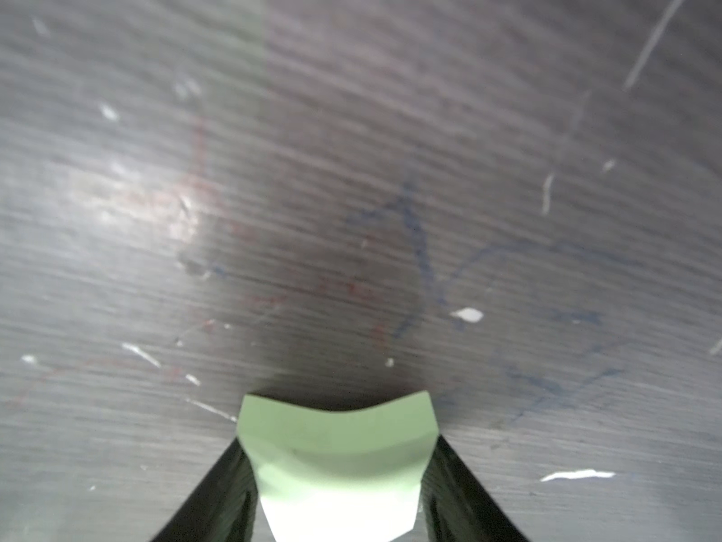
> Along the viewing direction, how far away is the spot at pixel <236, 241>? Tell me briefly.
About 5.8 cm.
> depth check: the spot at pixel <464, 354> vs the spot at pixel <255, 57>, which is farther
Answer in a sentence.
The more distant is the spot at pixel <464, 354>.
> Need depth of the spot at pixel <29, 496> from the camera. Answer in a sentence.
It's 9.8 cm away.
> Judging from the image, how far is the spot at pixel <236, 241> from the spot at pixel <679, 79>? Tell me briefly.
Roughly 8.0 cm.
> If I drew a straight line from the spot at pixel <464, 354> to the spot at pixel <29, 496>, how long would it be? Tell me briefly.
15.2 cm
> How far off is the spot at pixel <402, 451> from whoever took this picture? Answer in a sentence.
It's about 8.0 cm away.
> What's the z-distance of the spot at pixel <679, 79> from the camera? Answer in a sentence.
It's roughly 5.2 cm from the lens.
